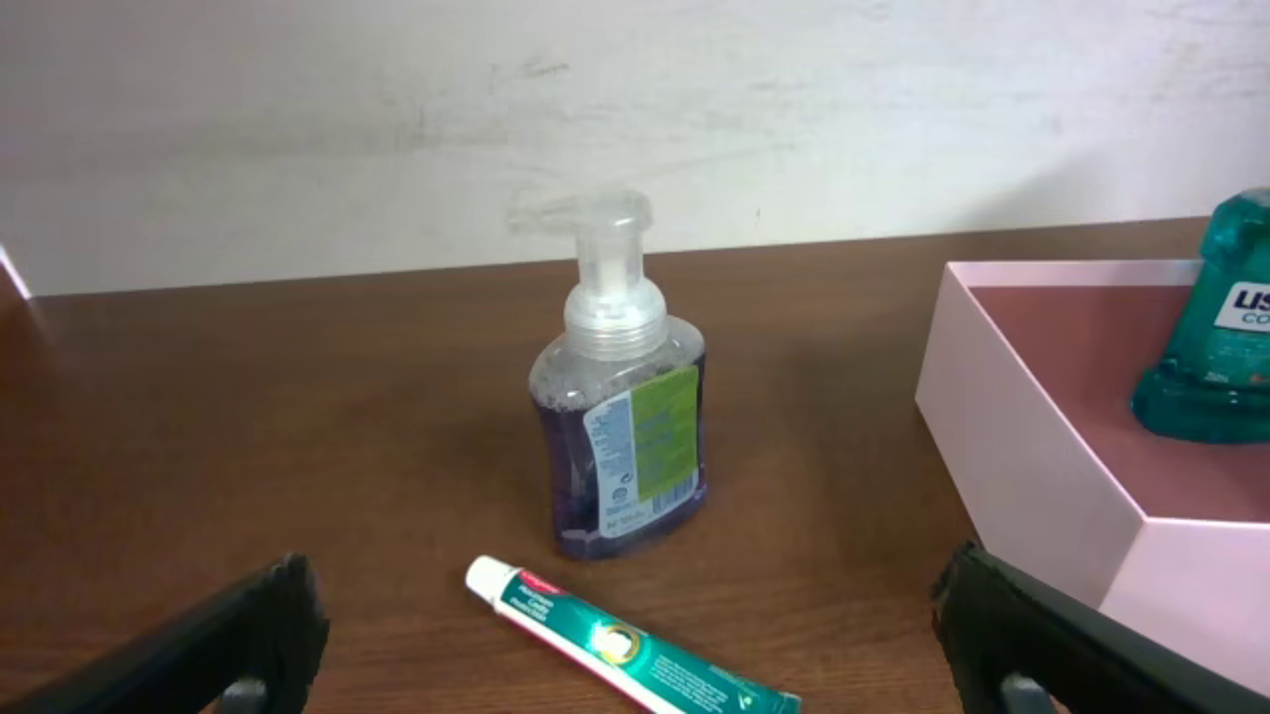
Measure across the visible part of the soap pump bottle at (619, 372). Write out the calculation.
Physical size ≈ 7.3 cm
Edges: (530, 387), (704, 358)
Apparent size = sqrt((704 - 530)^2 + (387 - 358)^2) = 176 px
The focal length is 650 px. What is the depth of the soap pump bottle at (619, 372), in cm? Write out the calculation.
Distance from the camera = focal length * physical size / apparent size = 650 * 7.3 / 176 = 27.0 cm
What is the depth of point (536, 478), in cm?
35.8
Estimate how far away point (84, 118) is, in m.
0.526
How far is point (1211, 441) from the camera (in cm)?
33.8
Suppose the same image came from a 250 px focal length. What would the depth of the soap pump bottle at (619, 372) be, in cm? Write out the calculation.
Distance from the camera = focal length * physical size / apparent size = 250 * 7.3 / 176 = 10.4 cm
